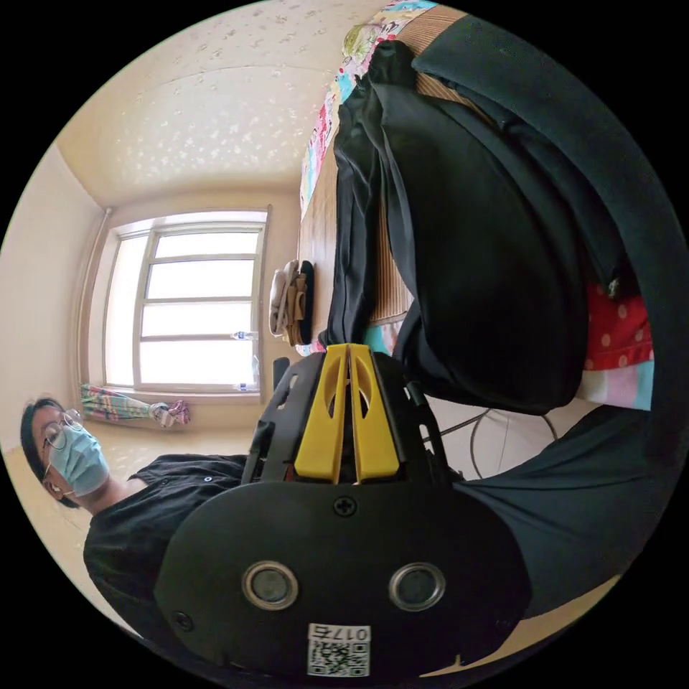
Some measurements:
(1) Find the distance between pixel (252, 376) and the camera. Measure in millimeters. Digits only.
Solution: 2003
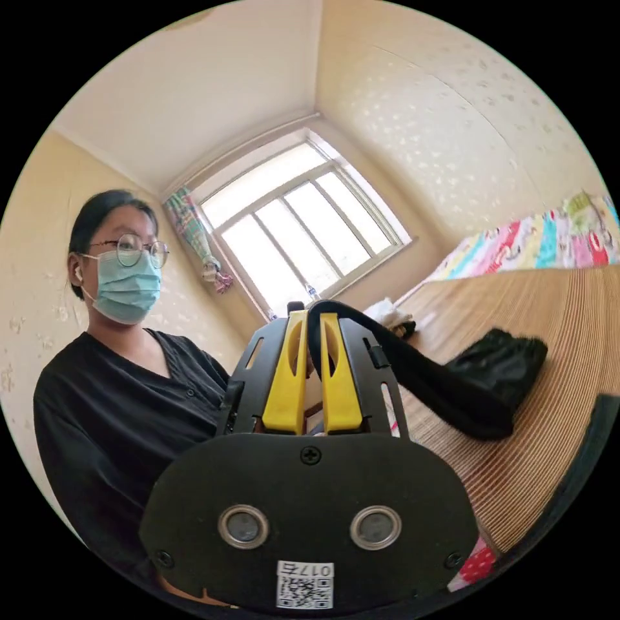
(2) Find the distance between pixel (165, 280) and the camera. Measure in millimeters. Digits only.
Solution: 1239
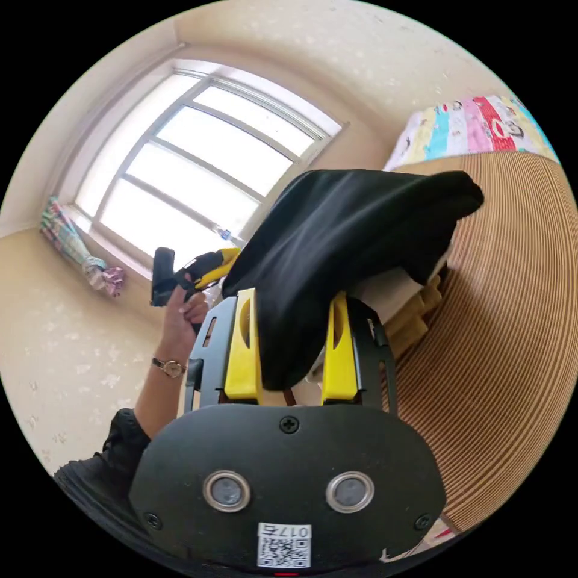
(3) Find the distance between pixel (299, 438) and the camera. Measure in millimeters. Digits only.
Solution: 40
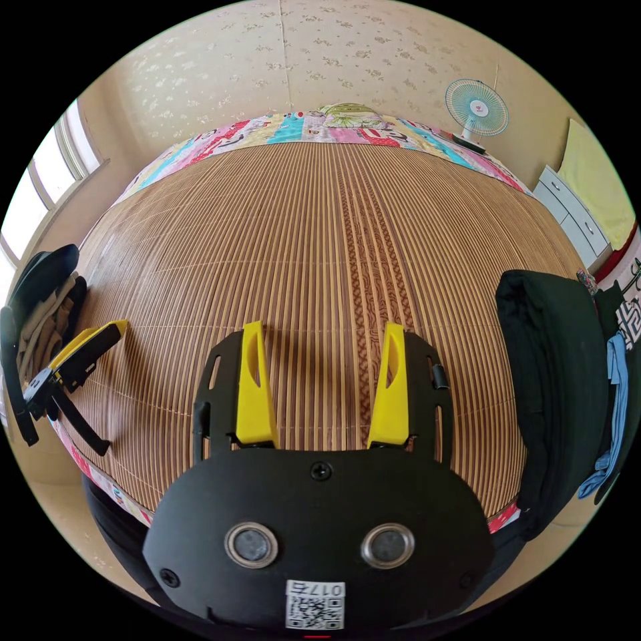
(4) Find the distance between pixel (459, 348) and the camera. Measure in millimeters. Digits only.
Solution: 132
